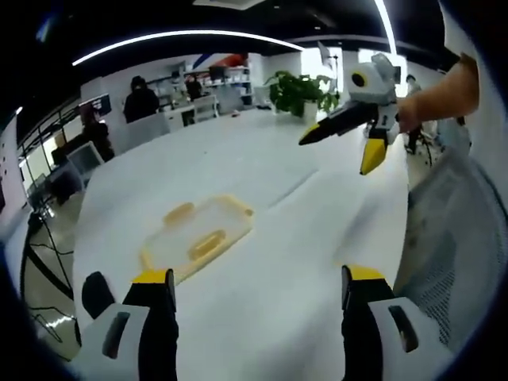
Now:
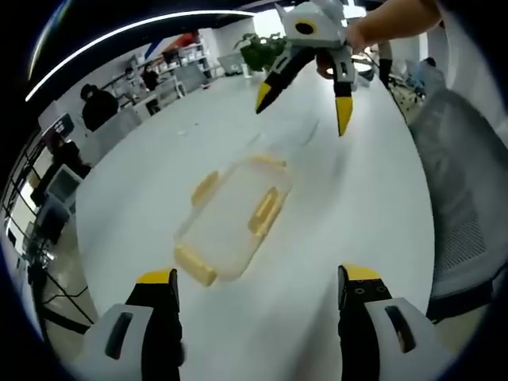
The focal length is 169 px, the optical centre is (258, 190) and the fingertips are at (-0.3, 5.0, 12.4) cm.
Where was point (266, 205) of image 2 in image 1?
[208, 242]
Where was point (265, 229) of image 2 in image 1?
[204, 261]
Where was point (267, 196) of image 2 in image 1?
[211, 236]
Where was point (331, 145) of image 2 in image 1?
[312, 199]
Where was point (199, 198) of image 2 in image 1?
[172, 220]
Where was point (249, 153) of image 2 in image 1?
[227, 194]
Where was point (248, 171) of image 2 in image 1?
[217, 210]
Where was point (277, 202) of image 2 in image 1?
[223, 243]
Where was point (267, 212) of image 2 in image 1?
[209, 248]
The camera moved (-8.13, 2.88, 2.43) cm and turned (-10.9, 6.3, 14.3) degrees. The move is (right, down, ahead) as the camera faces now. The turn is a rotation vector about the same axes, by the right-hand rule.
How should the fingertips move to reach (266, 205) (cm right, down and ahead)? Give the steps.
Same point in image 1: (208, 242)
Lens distortion: small
Without the rotation = (208, 242) rotated by (10.9, -6.3, -14.3) degrees = (201, 223)
Parallax in x = 201 − 266 = -65 px
Pixels from centre = 201 − 258 = -57 px
Depth = (focal length × move right − pixels from centre × move ahead) ÷ parallax = (169 × (-8.13) − (-57) × 2.43) ÷ (-65) = (-1373.97 − (-138.51)) ÷ (-65) = -1235.46 ÷ (-65) = 19.0 cm
Right of the camera = (x − centre x) × depth ÷ focal length = (266 − 258) × 19.0 ÷ 169 = 0.9 cm
Down from the camera = (y − centre y) × depth ÷ focal length = (205 − 190) × 19.0 ÷ 169 = 1.7 cm
Offset = (right, down, depth) − fingertips = (0.9, 1.7, 19.0) − (-0.3, 5.0, 12.4) = (1.2, -3.3, 6.6) cm
Between the fingers? no
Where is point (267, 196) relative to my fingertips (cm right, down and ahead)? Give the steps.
Same point in image 1: (211, 236)
Lens distortion: small
Without the rotation = (211, 236) rotated by (10.9, -6.3, -14.3) degrees = (202, 216)
Parallax in x = 202 − 267 = -65 px
Pixels from centre = 202 − 258 = -56 px
Depth = (focal length × move right − pixels from centre × move ahead) ÷ parallax = (169 × (-8.13) − (-56) × 2.43) ÷ (-65) = (-1373.97 − (-136.08)) ÷ (-65) = -1237.89 ÷ (-65) = 19.0 cm
Right of the camera = (x − centre x) × depth ÷ focal length = (267 − 258) × 19.0 ÷ 169 = 1.0 cm
Down from the camera = (y − centre y) × depth ÷ focal length = (196 − 190) × 19.0 ÷ 169 = 0.7 cm
Offset = (right, down, depth) − fingertips = (1.0, 0.7, 19.0) − (-0.3, 5.0, 12.4) = (1.3, -4.3, 6.6) cm
Between the fingers? no
